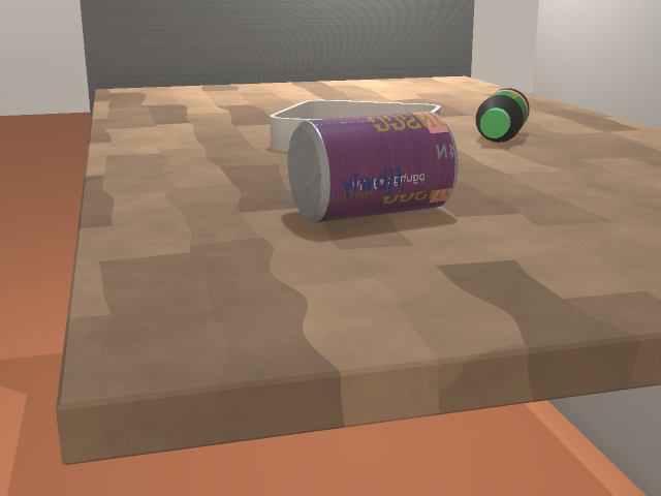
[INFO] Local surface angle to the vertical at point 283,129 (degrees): 0
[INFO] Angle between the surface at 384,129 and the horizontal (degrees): 33
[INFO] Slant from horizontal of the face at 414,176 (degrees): 87
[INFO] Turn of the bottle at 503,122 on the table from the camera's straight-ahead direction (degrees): 19
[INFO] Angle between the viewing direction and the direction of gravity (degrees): 72
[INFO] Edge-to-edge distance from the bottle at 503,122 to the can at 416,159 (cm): 22.6
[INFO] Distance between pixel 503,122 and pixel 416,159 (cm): 30.2
